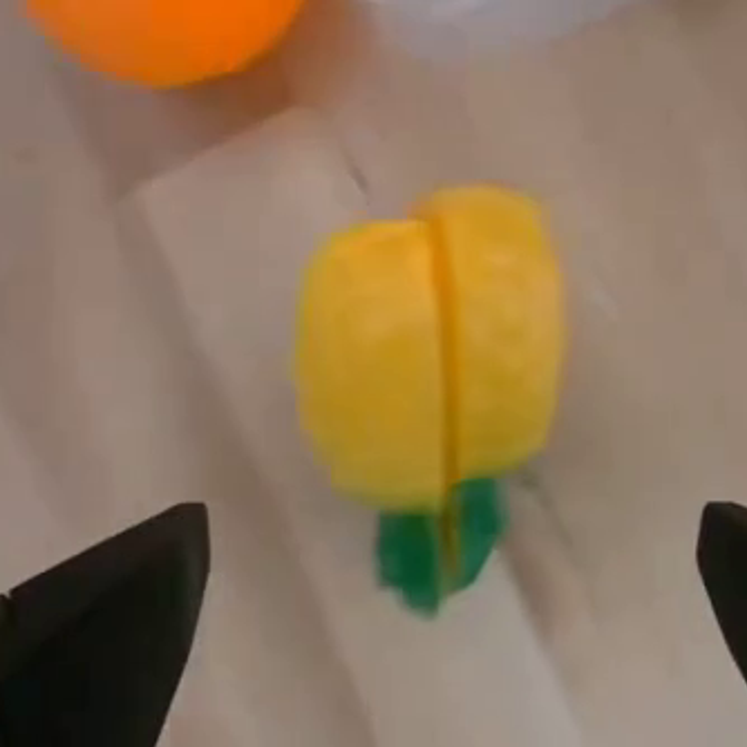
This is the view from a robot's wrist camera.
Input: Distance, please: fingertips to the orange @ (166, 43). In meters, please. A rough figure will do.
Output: 0.10 meters.
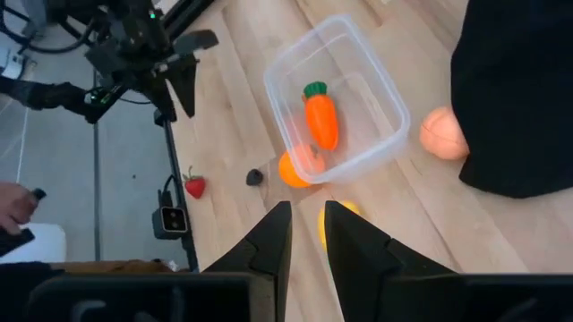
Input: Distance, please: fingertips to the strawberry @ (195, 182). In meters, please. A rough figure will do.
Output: 0.40 meters.
